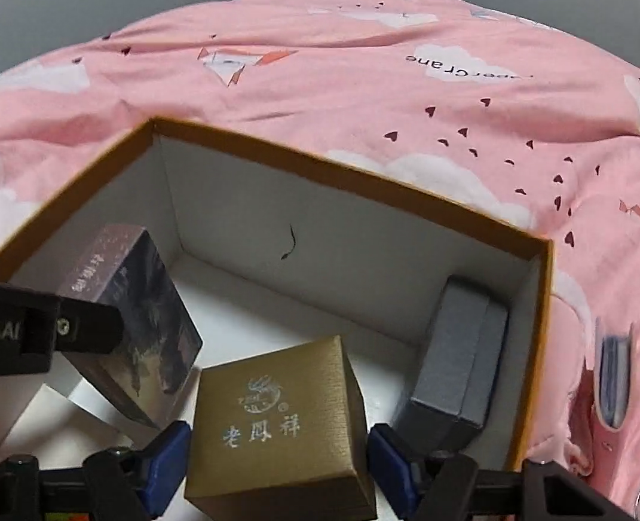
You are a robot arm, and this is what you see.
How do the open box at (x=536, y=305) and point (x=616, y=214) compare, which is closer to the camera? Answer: the open box at (x=536, y=305)
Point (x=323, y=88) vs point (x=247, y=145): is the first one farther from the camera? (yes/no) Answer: yes
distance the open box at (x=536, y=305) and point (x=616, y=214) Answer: 27.4 centimeters
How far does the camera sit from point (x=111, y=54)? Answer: 48.3 centimeters
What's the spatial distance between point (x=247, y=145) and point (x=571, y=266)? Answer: 25.9 centimeters
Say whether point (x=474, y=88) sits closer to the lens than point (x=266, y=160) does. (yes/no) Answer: no
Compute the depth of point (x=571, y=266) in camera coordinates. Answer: 31.4 centimeters
